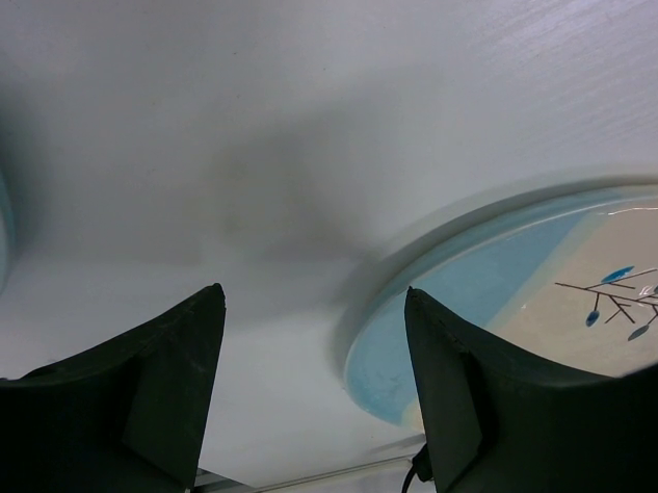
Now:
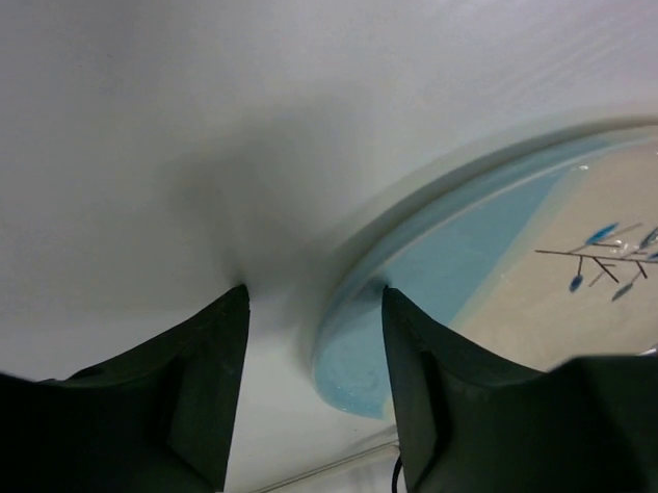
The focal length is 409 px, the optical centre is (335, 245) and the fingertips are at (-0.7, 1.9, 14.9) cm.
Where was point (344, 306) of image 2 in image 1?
[379, 315]
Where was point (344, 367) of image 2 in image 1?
[372, 371]
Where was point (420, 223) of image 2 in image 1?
[453, 246]
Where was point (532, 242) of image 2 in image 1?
[552, 275]
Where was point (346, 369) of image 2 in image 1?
[373, 373]
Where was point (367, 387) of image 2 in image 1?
[390, 392]
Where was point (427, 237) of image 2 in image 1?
[459, 259]
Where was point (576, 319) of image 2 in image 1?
[592, 354]
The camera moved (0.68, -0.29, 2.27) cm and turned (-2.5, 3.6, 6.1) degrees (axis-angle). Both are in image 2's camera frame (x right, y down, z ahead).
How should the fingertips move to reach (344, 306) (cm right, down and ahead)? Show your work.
In image 1: (379, 315)
Lens distortion: small
Without the rotation = (379, 315) rotated by (2.5, -3.6, -6.1) degrees = (359, 293)
Shift in x = 359 - 344 = 15 px
Pixels from centre = 359 - 335 = 24 px
Depth = (focal length × move right - pixels from centre × move ahead) / shift = (409 × 0.68 - 24 × 2.27) / 15 = (278.12 - 54.48) / 15 = 223.64 / 15 = 14.9 cm
Right of the camera = (x - centre x) × depth / focal length = (344 - 335) × 14.9 / 409 = 0.3 cm
Down from the camera = (y - centre y) × depth / focal length = (306 - 245) × 14.9 / 409 = 2.2 cm
From the fingertips = (right, down, depth) - fingertips = (0.3, 2.2, 14.9) - (-0.7, 1.9, 14.9) = (1.0, 0.3, 0.0) cm
If I closed now, would that point be between the fingertips? yes
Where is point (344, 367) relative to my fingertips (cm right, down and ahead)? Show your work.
In image 1: (372, 371)
Lens distortion: small
Without the rotation = (372, 371) rotated by (2.5, -3.6, -6.1) degrees = (358, 348)
Shift in y = 348 - 367 = -19 px
Pixels from centre = 348 - 245 = 103 px
Depth = (focal length × move down - pixels from centre × move ahead) / shift = (409 × (-0.29) - 103 × 2.27) / (-19) = (-118.61 - 233.81) / (-19) = -352.42 / (-19) = 18.5 cm
Right of the camera = (x - centre x) × depth / focal length = (344 - 335) × 18.5 / 409 = 0.4 cm
Down from the camera = (y - centre y) × depth / focal length = (367 - 245) × 18.5 / 409 = 5.5 cm
From the fingertips = (right, down, depth) - fingertips = (0.4, 5.5, 18.5) - (-0.7, 1.9, 14.9) = (1.1, 3.6, 3.6) cm
If I closed now, would that point be between the fingertips? no
